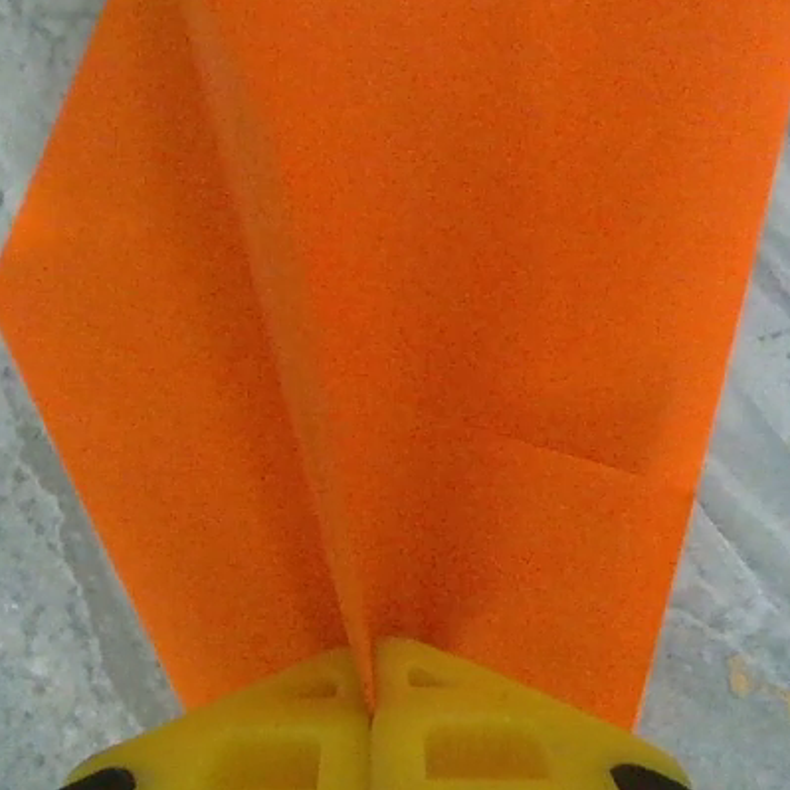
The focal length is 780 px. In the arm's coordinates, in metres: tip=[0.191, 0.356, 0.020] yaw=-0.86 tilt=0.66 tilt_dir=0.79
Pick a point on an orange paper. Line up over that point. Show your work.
Orange paper: at (460, 252)
Going straight down, the gripper lands at: (373, 679)
Error right in the image ≈ 0.013 m
Error up in the image ≈ 0.055 m
Image right, in the arm's axes = (cos(yaw), sin(yaw)) = (cos(-0.86), sin(-0.86)) = (0.652, -0.758)
Image up, in the arm's axes = (-sin(yaw), cos(yaw)) = (0.758, 0.652)
Move = error right * image right + error up * image up = 0.013 * (0.652, -0.758) + 0.055 * (0.758, 0.652) = (0.050, 0.026) m
Goal = tip + move = (0.191, 0.356) + (0.050, 0.026) = (0.241, 0.382) m
Distance to move = sqrt(0.050^2 + 0.026^2) = 0.056 m
Lined up before the move (within 0.02 m)? 0.056 >= 0.02, so no
